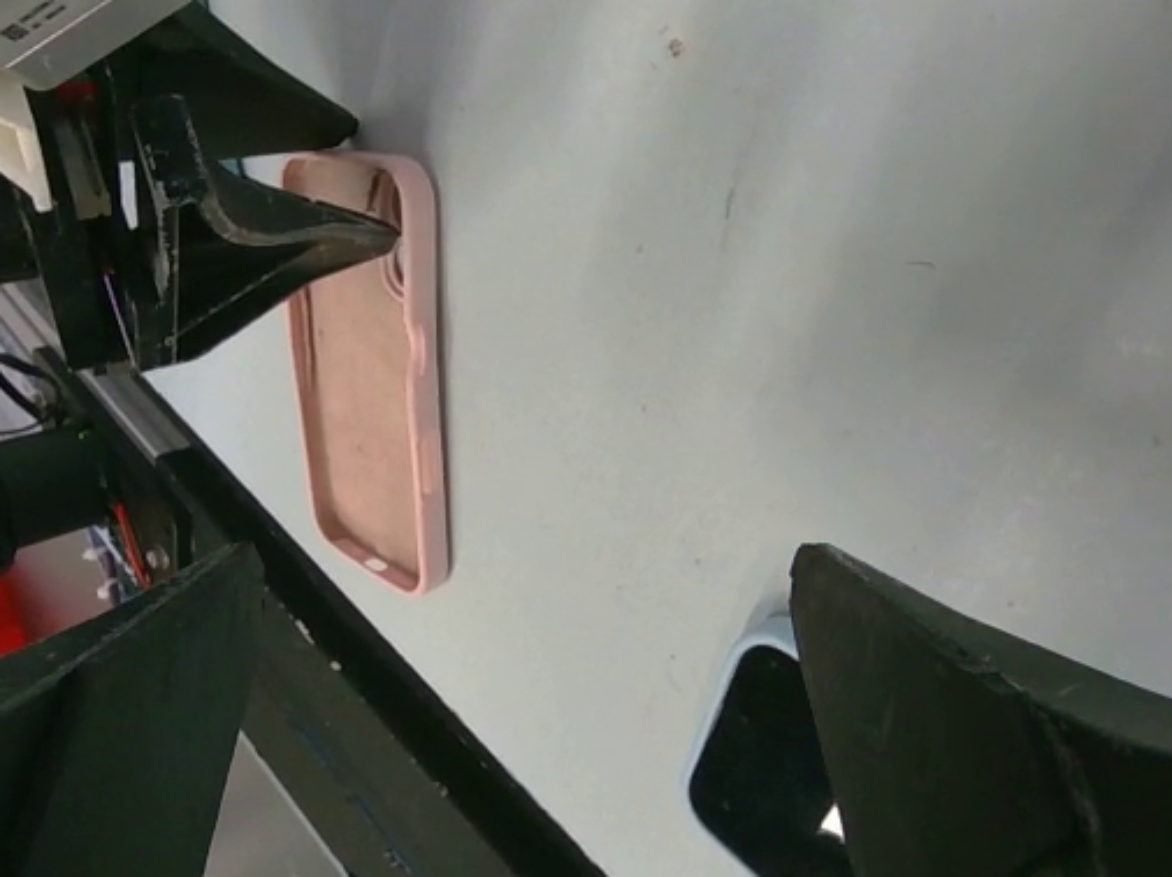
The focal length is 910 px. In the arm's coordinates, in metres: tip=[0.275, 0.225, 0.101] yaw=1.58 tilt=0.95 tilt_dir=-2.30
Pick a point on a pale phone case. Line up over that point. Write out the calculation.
Pale phone case: pixel (363, 321)
Going straight down, the gripper lands at: (801, 445)
Error right in the picture: about -0.169 m
Error up in the picture: about 0.010 m
Picture right, in the arm's axes = (cos(yaw), sin(yaw)) = (cos(1.58), sin(1.58)) = (-0.009, 1.000)
Picture up, in the arm's axes = (-sin(yaw), cos(yaw)) = (-1.000, -0.009)
Move = error right * picture right + error up * picture up = -0.169 * (-0.009, 1.000) + 0.010 * (-1.000, -0.009) = (-0.008, -0.169) m
New position = tip + move = (0.275, 0.225) + (-0.008, -0.169) = (0.267, 0.056) m
Distance to move = sqrt((-0.008)^2 + (-0.169)^2) = 0.169 m
Lined up before moving (within 0.02 m)? 0.169 >= 0.02, so no
